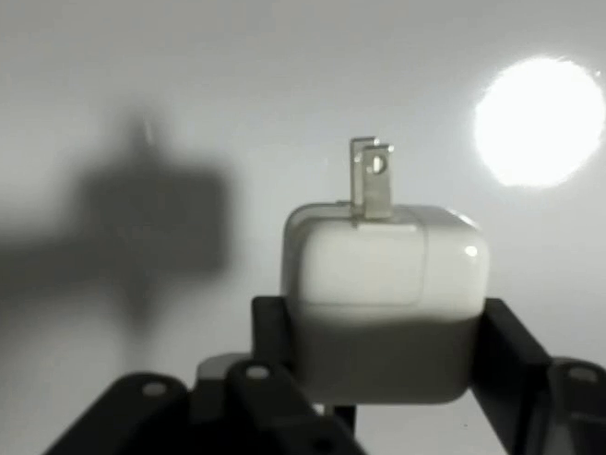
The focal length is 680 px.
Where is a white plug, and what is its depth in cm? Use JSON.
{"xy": [386, 264], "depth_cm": 15.0}
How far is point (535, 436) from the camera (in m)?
0.133
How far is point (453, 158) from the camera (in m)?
0.260
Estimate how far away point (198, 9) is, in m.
0.235
